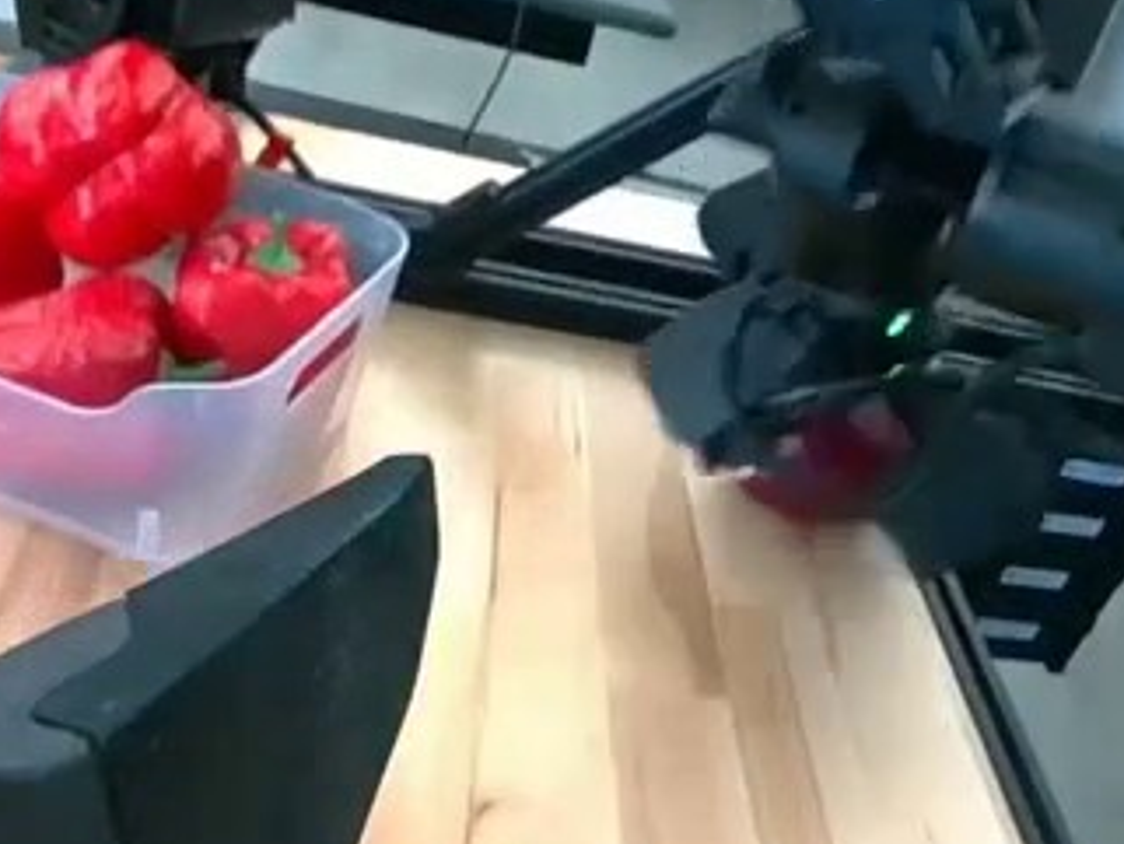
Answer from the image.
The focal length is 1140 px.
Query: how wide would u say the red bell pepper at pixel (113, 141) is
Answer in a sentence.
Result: In reality, the red bell pepper at pixel (113, 141) is 64 millimetres wide.
